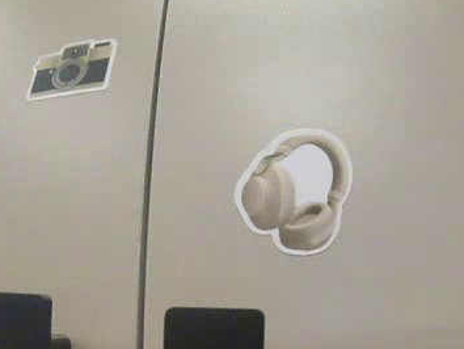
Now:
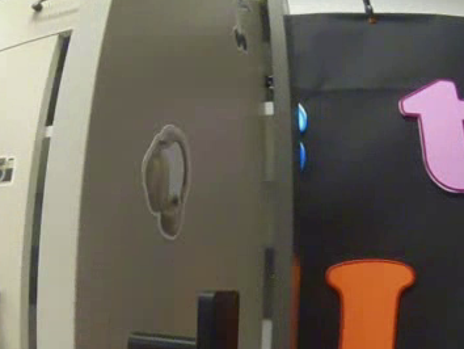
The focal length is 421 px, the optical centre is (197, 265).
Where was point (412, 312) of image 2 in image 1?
out of view
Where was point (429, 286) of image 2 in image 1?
out of view
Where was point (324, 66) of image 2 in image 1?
hidden
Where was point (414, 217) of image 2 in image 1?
out of view
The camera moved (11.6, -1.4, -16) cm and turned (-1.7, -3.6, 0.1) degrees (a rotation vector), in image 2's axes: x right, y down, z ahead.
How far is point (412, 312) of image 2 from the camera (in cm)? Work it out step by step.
In image 1: out of view, so can't triangulate
Depth ≈ 59.8 cm
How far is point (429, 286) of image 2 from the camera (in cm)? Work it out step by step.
In image 1: out of view, so can't triangulate
Depth ≈ 59.5 cm
